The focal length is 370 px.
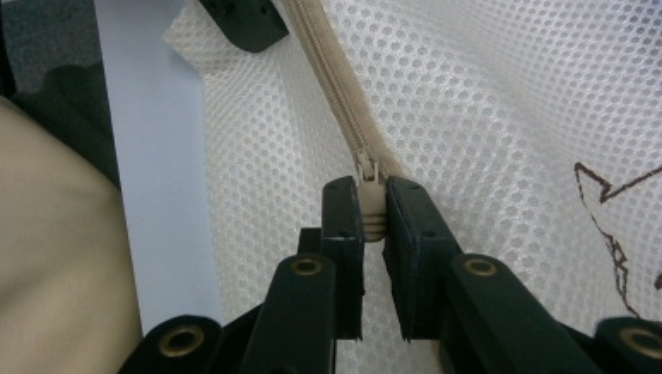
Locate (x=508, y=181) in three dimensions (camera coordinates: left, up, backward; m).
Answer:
(-0.046, 0.001, -0.094)

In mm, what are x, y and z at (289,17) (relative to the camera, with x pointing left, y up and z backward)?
(12, 50, -110)

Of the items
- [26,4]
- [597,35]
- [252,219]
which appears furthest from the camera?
[26,4]

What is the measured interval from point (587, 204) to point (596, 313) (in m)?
0.053

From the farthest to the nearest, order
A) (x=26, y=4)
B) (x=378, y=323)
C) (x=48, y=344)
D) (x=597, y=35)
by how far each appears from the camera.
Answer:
(x=26, y=4) > (x=48, y=344) > (x=597, y=35) > (x=378, y=323)

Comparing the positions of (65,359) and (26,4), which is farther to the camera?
(26,4)

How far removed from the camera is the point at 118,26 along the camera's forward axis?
17.4 cm

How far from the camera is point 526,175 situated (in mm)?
94

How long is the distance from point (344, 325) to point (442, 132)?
0.183 feet

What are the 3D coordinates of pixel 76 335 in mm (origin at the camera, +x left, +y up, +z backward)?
(117, -68, -172)

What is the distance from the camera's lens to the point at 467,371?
0.062 metres

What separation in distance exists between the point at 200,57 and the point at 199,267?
88 mm

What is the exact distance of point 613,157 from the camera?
13.6cm

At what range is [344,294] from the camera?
0.243 ft

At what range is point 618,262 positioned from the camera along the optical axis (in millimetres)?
126

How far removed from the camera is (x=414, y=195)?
0.284ft

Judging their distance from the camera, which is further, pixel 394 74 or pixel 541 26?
pixel 541 26

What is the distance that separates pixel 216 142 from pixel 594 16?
0.160 meters

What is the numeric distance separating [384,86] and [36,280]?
0.590 feet

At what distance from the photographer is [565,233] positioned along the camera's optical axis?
0.309ft

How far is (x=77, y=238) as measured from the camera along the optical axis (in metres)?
0.190

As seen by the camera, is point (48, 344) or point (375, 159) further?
point (48, 344)

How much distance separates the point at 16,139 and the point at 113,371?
133mm
